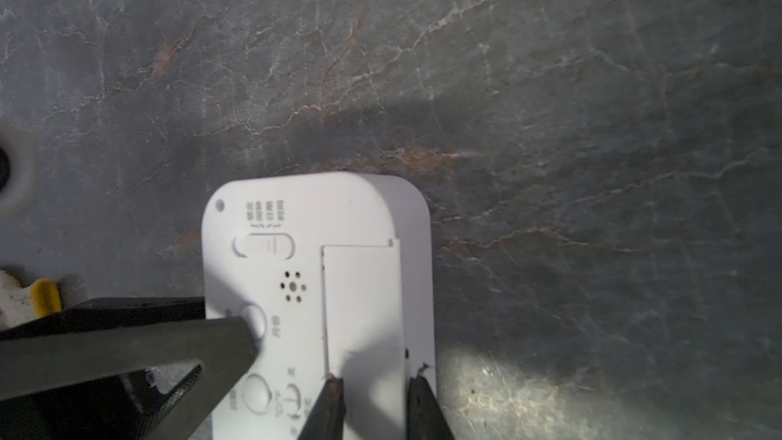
[INFO] the thin white cover strip at (362, 294) sideways correction (cm): left by 0.3
[INFO] tool tip to the thin white cover strip at (362, 294) along axis (cm): 0.9
[INFO] TCP vertical move in camera frame for the thin white cover strip at (362, 294): up
